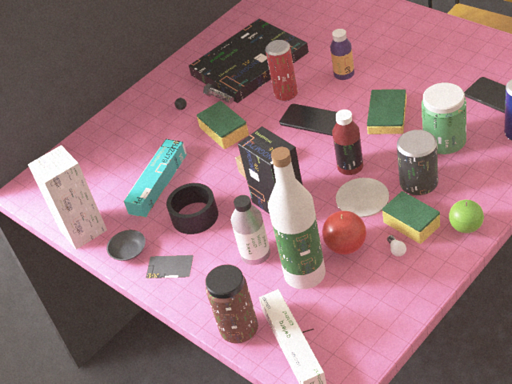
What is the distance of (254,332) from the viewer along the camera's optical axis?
152.9 cm

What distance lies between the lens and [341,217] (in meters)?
1.598

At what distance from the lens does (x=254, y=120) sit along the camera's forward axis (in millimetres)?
1940

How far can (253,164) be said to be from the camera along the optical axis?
165.4 cm

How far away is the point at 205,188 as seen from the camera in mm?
1747

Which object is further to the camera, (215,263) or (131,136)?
(131,136)

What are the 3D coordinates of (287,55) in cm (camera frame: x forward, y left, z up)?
(188.4, -6.7, 28.9)

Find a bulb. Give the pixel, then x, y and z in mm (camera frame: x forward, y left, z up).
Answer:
[396, 246], at (1591, -252, -98)

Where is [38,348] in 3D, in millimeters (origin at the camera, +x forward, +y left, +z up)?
(2435, 598, -429)

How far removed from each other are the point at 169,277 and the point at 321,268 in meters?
0.292

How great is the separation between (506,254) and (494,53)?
656mm

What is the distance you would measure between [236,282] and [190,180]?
0.443 metres

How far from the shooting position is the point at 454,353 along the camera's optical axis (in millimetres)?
2204

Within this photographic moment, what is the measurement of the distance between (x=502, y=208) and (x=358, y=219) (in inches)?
10.91

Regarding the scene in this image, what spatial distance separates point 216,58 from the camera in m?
2.071

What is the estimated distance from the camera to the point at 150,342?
7.822ft

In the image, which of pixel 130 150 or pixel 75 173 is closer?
pixel 75 173

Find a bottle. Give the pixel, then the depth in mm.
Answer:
(295, 226), 1473 mm

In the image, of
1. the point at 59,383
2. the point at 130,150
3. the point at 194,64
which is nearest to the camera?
the point at 130,150
